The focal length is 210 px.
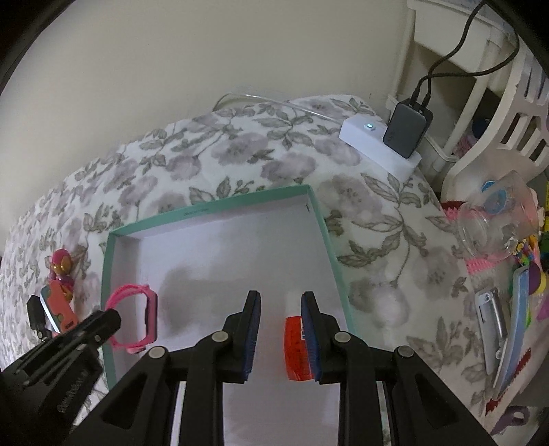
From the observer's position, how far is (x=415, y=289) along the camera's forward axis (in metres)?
0.179

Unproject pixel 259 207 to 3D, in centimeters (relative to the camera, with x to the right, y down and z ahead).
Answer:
(-1.9, -3.5, 21.1)

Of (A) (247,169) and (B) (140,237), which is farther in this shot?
(A) (247,169)

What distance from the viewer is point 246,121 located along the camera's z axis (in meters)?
0.294

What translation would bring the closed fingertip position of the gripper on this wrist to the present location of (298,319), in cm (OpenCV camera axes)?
(1.4, 2.3, 2.7)

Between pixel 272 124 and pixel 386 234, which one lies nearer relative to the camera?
pixel 386 234

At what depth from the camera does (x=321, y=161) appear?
251 millimetres

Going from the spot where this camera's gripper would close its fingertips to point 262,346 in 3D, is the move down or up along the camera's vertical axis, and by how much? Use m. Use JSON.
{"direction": "down", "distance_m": 0.052}

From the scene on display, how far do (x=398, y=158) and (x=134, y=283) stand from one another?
0.343 m

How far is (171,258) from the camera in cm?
19.9

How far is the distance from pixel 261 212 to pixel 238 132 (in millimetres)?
155

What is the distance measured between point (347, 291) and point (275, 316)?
69 mm

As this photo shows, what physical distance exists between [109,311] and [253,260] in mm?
140

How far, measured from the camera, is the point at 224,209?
0.204 metres

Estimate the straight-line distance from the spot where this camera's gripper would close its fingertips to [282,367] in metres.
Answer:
0.074

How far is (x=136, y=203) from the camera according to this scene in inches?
9.40

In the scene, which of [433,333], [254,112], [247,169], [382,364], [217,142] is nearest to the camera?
[382,364]

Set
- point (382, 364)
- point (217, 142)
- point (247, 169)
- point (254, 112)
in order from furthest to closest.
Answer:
point (254, 112) > point (217, 142) > point (247, 169) > point (382, 364)

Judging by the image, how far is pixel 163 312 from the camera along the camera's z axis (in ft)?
0.580

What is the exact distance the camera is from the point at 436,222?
0.690 ft

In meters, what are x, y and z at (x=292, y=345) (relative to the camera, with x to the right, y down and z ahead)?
(0.011, 0.078, 0.145)

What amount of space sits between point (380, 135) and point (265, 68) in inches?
9.43

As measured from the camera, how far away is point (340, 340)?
0.071 meters

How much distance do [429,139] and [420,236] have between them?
216mm

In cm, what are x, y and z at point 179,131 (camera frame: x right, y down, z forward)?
(-16.8, -18.8, 29.8)

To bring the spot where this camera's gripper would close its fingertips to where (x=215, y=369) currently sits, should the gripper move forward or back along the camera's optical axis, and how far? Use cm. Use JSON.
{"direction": "back", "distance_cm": 7.0}

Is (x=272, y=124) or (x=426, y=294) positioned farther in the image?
(x=272, y=124)
